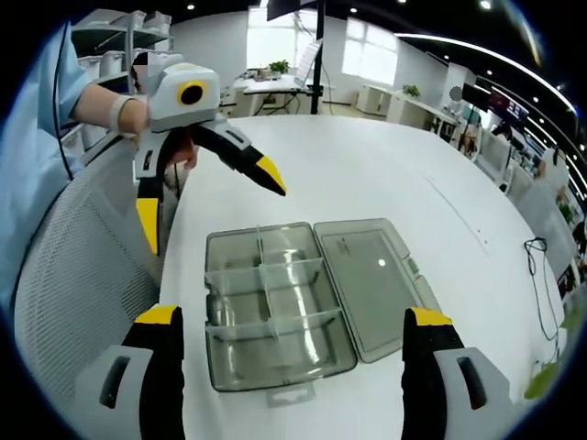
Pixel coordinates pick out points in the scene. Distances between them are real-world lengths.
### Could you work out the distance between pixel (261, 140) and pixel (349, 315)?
47.7 cm.

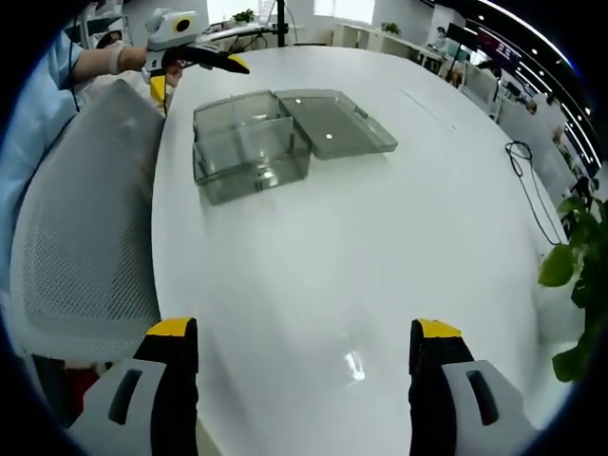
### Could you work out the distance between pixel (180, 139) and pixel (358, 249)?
31.2 cm.

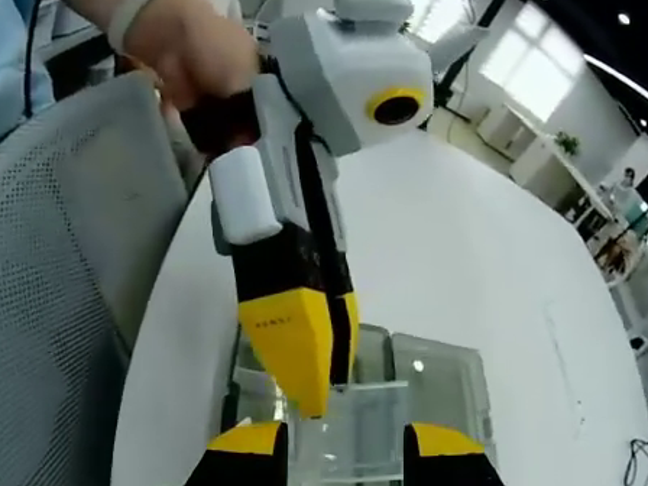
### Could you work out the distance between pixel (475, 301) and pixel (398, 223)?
15.1 cm.

